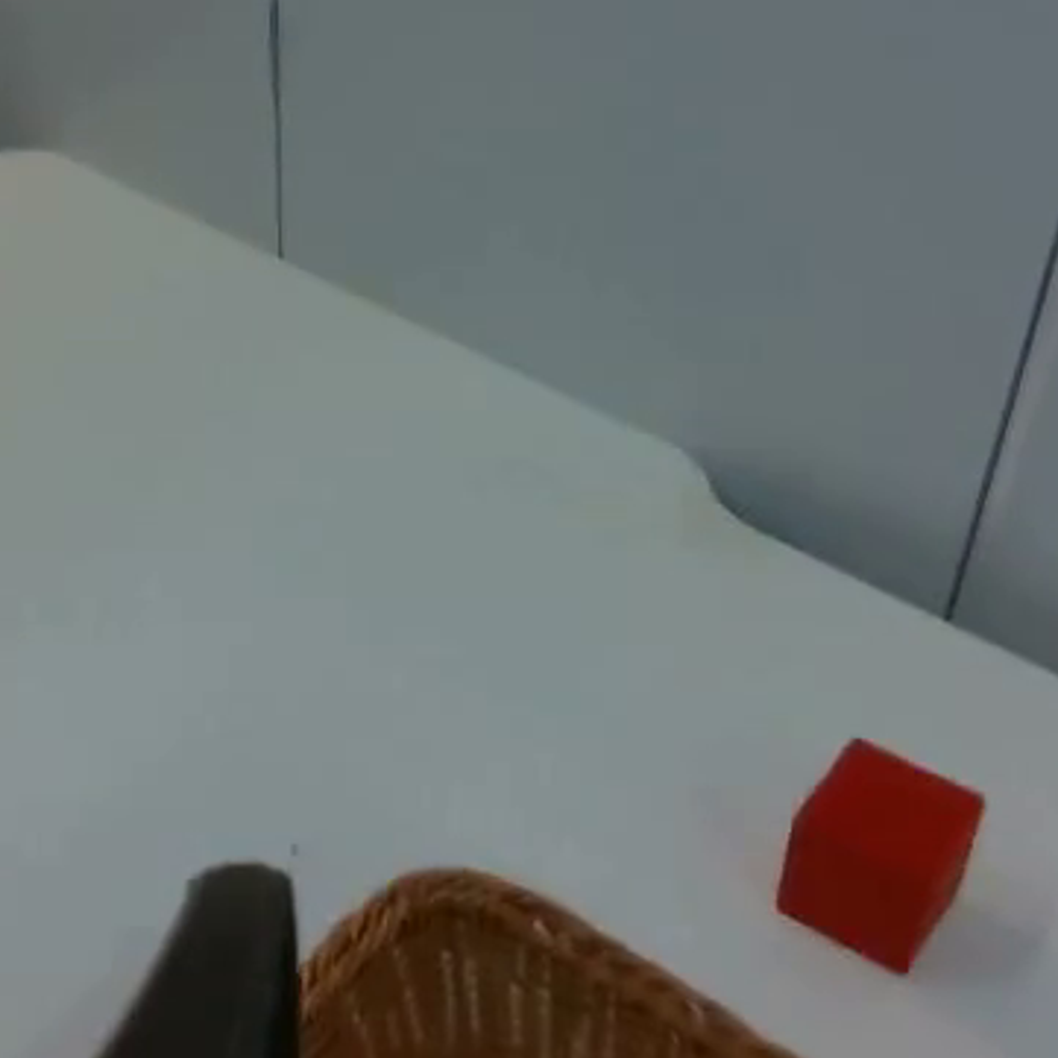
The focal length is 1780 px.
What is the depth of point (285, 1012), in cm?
9.7
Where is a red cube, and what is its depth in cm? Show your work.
Position in the image: (880, 851)
Endpoints: (833, 940), (919, 767)
Size in the image = √((919 - 833)² + (940 - 767)²) = 193 px
Real size ≈ 6.7 cm
Distance = focal length · real size / size in the image = 1780 · 6.7 / 193 = 61.8 cm
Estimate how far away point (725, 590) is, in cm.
77.2
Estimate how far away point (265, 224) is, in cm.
98.6
